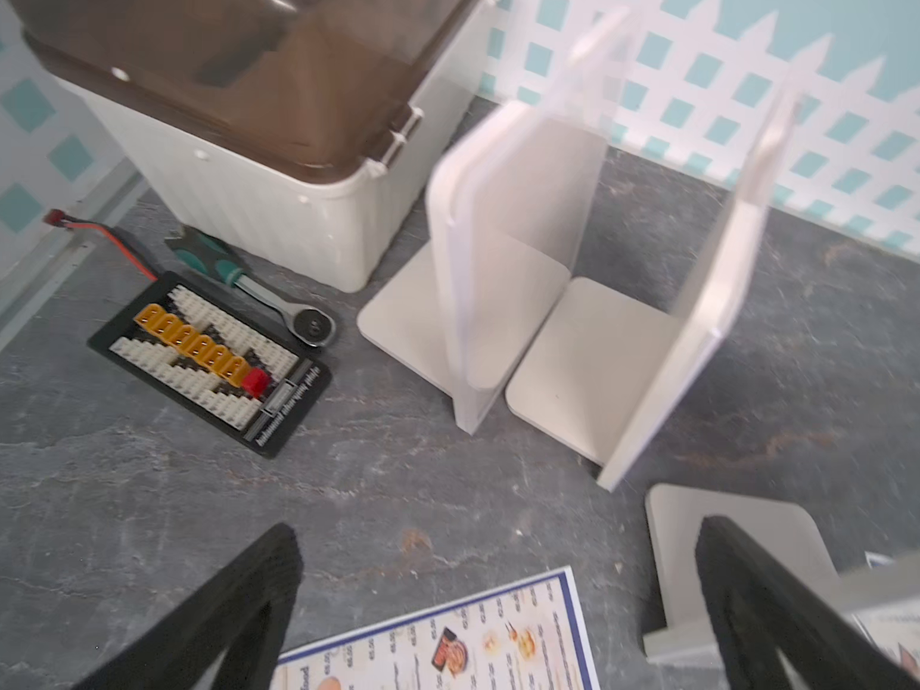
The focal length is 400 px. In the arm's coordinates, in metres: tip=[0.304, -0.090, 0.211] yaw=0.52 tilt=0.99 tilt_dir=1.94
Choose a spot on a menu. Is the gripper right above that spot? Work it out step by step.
Menu: at (506, 639)
Spot straight below the gripper: (425, 555)
Error right in the picture ~ 0.055 m
Error up in the picture ~ -0.045 m
Picture right, in the arm's axes = (cos(yaw), sin(yaw)) = (cos(0.52), sin(0.52)) = (0.868, 0.497)
Picture up, in the arm's axes = (-sin(yaw), cos(yaw)) = (-0.497, 0.868)
Move = error right * picture right + error up * picture up = 0.055 * (0.868, 0.497) + (-0.045) * (-0.497, 0.868) = (0.070, -0.012) m
Target = tip + move = (0.304, -0.090) + (0.070, -0.012) = (0.374, -0.102) m
Length of the move = sqrt(0.070**2 + (-0.012)**2) = 0.071 m
Lined up (within 0.02 m)? 0.071 >= 0.02, so no
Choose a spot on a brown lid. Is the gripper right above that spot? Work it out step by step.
Brown lid: at (283, 65)
Spot straight below the gripper: (425, 555)
Error right in the picture ~ -0.084 m
Error up in the picture ~ 0.157 m
Picture right, in the arm's axes = (cos(yaw), sin(yaw)) = (cos(0.52), sin(0.52)) = (0.868, 0.497)
Picture up, in the arm's axes = (-sin(yaw), cos(yaw)) = (-0.497, 0.868)
Move = error right * picture right + error up * picture up = -0.084 * (0.868, 0.497) + 0.157 * (-0.497, 0.868) = (-0.151, 0.095) m
Target = tip + move = (0.304, -0.090) + (-0.151, 0.095) = (0.153, 0.005) m
Length of the move = sqrt((-0.151)**2 + 0.095**2) = 0.178 m
Lined up (within 0.02 m)? 0.178 >= 0.02, so no
